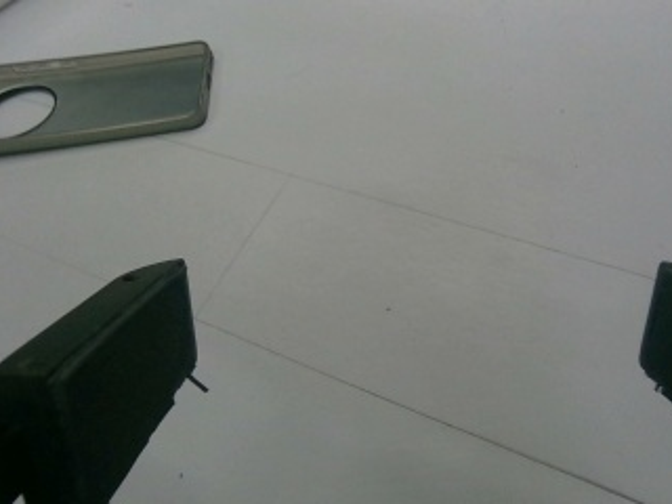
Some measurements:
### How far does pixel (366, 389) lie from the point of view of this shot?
approximately 19 cm

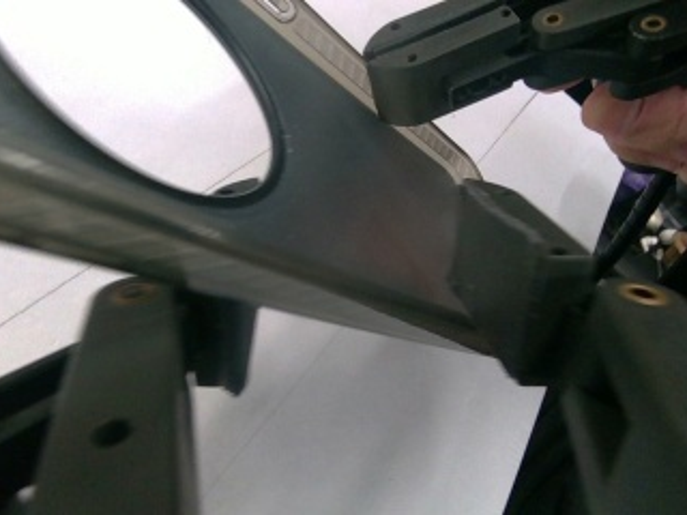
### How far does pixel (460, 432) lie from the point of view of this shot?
approximately 22 cm

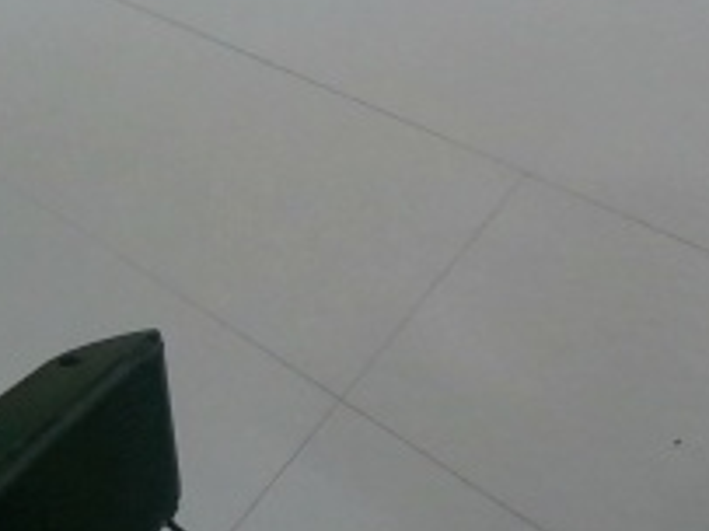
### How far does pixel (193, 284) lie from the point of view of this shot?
approximately 25 cm

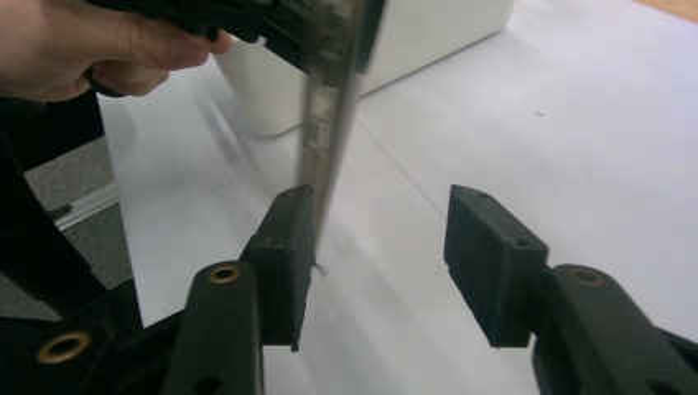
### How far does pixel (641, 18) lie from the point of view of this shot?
approximately 33 cm

